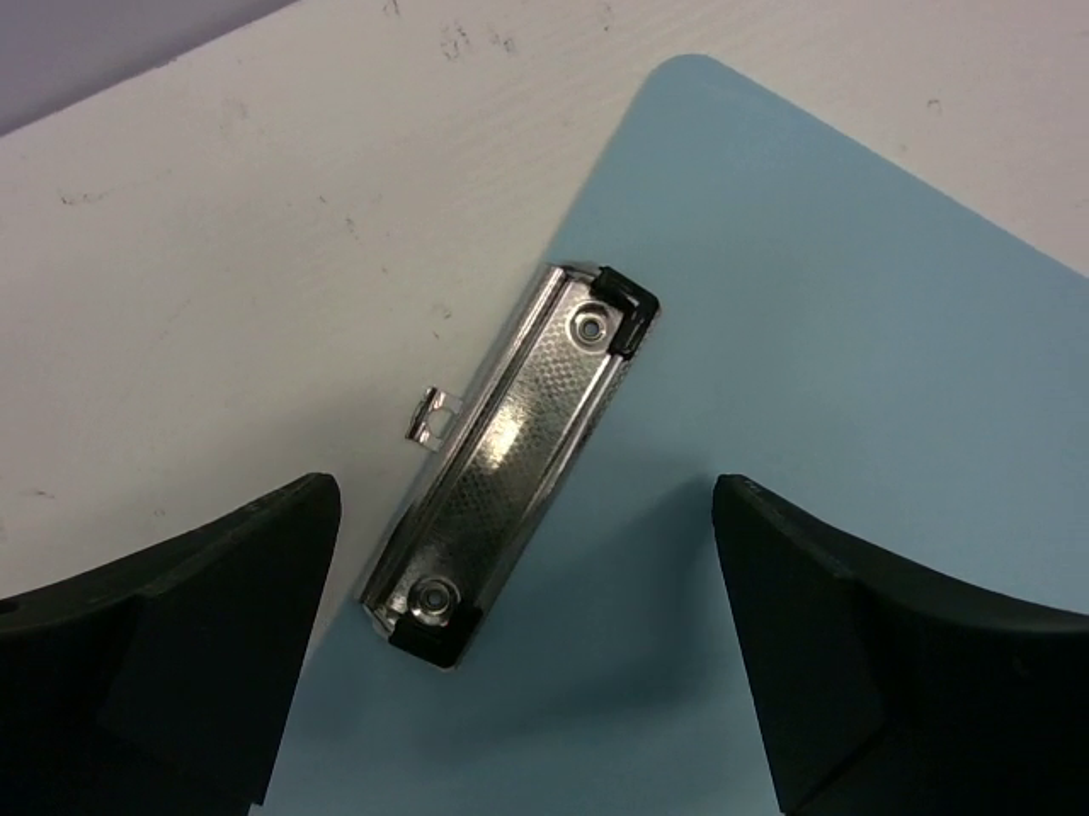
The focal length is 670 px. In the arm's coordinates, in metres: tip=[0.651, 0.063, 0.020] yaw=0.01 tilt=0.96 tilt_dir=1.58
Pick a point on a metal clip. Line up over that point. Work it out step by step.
Metal clip: at (511, 459)
Where the gripper would land: (523, 489)
Gap right in the image ≈ -0.002 m
Gap up in the image ≈ 0.007 m
Image right, in the arm's axes = (cos(yaw), sin(yaw)) = (cos(0.01), sin(0.01)) = (1.000, 0.010)
Image up, in the arm's axes = (-sin(yaw), cos(yaw)) = (-0.010, 1.000)
Move = gap right × image right + gap up × image up = -0.002 × (1.000, 0.010) + 0.007 × (-0.010, 1.000) = (-0.002, 0.007) m
New position = tip + move = (0.651, 0.063) + (-0.002, 0.007) = (0.649, 0.070) m
Length of the move = √((-0.002)² + 0.007²) = 0.007 m
Lined up before moving (within 0.02 m)? 0.007 < 0.02, so yes
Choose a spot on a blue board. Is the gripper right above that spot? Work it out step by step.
Blue board: at (817, 340)
Where the gripper would land: (523, 489)
Gap right in the image ≈ 0.069 m
Gap up in the image ≈ 0.034 m
Image right, in the arm's axes = (cos(yaw), sin(yaw)) = (cos(0.01), sin(0.01)) = (1.000, 0.010)
Image up, in the arm's axes = (-sin(yaw), cos(yaw)) = (-0.010, 1.000)
Move = gap right × image right + gap up × image up = 0.069 × (1.000, 0.010) + 0.034 × (-0.010, 1.000) = (0.069, 0.035) m
New position = tip + move = (0.651, 0.063) + (0.069, 0.035) = (0.720, 0.098) m
Length of the move = √(0.069² + 0.035²) = 0.077 m
Lined up (within 0.02 m)? 0.077 ≥ 0.02, so no
